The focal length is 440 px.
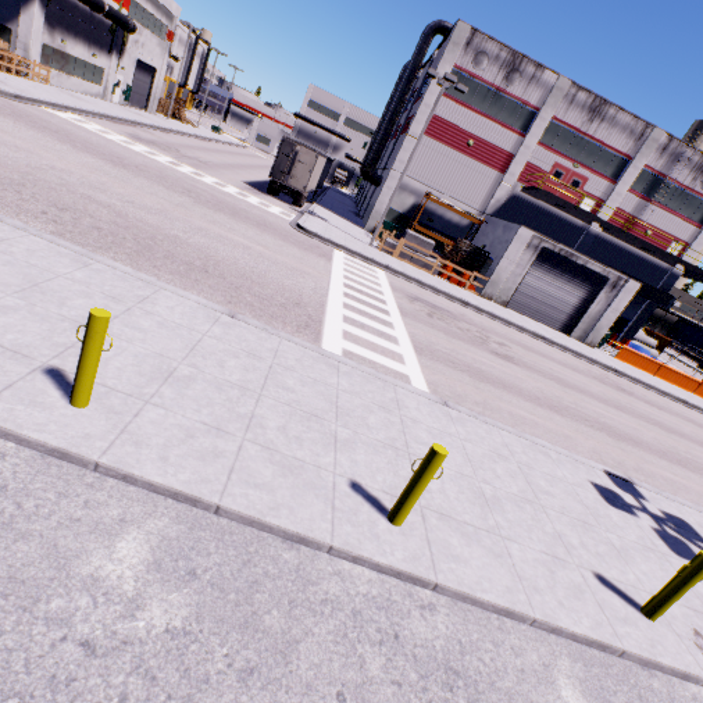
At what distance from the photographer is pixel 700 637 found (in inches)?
252

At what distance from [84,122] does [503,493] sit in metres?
29.2

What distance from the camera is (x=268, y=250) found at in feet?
55.0

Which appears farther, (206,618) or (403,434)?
(403,434)

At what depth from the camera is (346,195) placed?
7255cm

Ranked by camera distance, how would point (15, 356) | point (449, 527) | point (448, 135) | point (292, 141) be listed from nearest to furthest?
point (15, 356) → point (449, 527) → point (292, 141) → point (448, 135)

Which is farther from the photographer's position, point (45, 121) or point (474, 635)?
point (45, 121)

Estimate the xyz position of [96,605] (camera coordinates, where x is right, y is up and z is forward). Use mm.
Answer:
(-1999, -1984, 3338)

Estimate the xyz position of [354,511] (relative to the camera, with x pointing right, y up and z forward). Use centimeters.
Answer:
(3, -198, 545)

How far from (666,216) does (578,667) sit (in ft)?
132

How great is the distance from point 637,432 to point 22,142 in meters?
24.2

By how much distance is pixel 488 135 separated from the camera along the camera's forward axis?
1321 inches

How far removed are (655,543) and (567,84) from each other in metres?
33.9

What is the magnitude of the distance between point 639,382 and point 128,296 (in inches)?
1133

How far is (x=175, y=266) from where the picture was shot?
11017 millimetres

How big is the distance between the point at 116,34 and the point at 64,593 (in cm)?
4990

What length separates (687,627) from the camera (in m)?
6.47

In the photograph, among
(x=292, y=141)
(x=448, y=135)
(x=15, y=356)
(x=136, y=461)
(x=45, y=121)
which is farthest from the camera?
(x=448, y=135)

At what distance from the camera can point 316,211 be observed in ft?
107

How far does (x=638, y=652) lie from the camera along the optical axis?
553cm

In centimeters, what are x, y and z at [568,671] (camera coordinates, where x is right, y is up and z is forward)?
(237, -351, 495)

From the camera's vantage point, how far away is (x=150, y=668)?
3.14 m

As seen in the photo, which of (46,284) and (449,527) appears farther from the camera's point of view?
(46,284)
